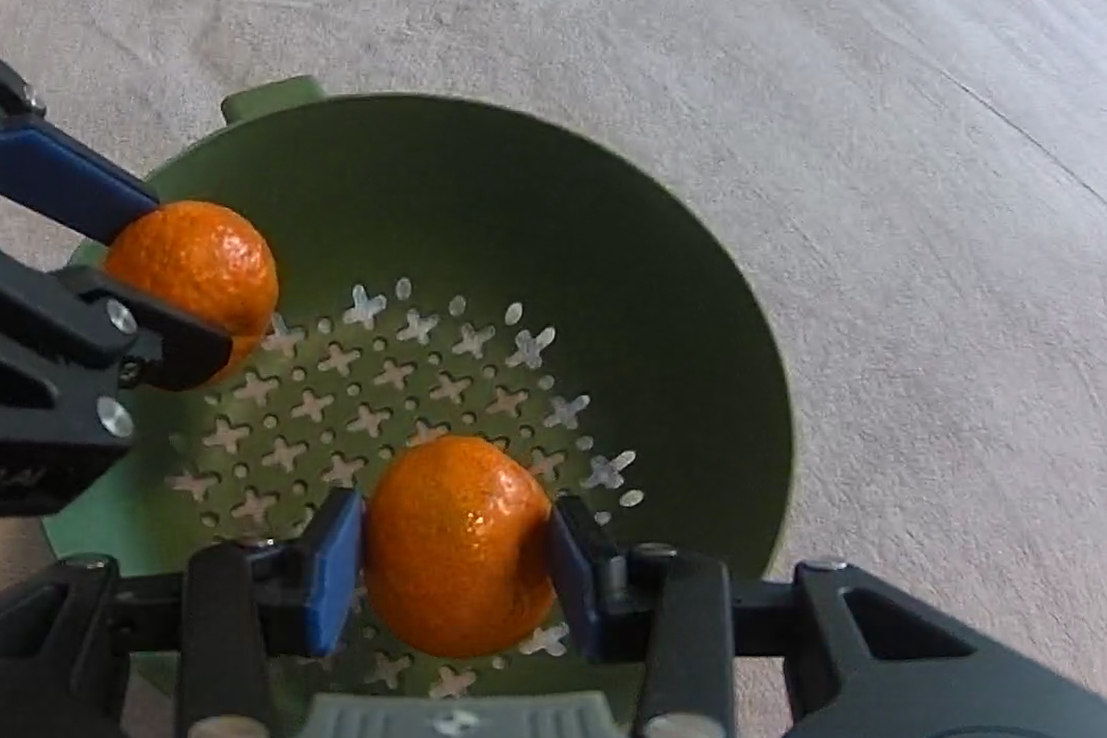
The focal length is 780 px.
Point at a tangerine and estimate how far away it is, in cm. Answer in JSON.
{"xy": [455, 516], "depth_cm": 13.7}
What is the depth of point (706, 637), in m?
0.075
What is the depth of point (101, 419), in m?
0.097
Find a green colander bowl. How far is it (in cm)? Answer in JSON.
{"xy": [483, 273], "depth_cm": 28.0}
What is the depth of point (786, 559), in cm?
25.0
